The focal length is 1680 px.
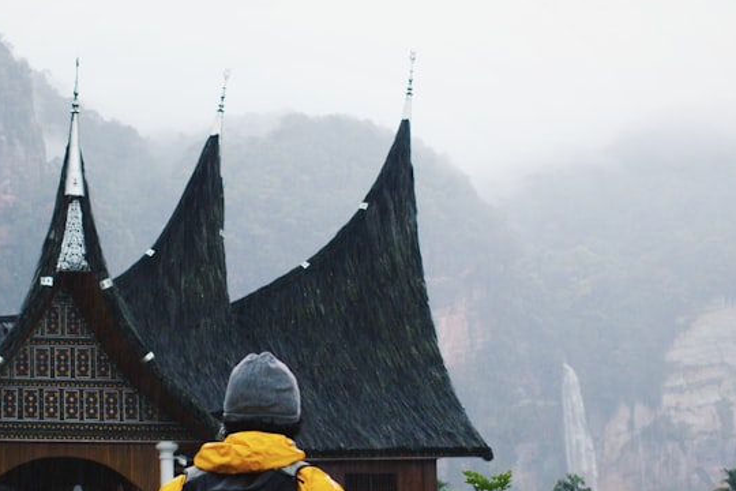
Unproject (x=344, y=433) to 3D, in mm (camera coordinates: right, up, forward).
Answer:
(-401, -3159, 28151)

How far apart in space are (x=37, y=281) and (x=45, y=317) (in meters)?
0.56

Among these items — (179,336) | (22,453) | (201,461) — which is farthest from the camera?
(179,336)

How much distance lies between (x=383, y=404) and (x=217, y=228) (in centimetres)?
459

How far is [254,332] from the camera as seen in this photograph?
98.4 feet

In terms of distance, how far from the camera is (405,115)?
108 feet

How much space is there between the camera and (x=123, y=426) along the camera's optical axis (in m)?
25.0

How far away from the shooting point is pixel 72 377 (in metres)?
24.9

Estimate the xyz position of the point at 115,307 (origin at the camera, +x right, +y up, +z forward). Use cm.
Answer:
(-376, -92, 2475)

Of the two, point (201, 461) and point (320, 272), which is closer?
point (201, 461)

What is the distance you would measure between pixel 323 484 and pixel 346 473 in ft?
76.6

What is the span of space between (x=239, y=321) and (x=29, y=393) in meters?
6.13

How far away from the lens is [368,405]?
29076 millimetres

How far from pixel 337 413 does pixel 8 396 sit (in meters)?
6.39

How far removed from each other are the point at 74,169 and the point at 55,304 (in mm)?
2048

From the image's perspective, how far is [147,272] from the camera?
2956 centimetres

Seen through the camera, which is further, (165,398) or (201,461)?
(165,398)

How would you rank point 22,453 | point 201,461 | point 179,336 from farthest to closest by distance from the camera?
point 179,336
point 22,453
point 201,461

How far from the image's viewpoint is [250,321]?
30.1 meters

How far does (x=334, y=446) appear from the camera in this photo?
27699mm

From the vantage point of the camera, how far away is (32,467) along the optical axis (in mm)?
27595

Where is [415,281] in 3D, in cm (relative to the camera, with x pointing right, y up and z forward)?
(87, -67, 3122)
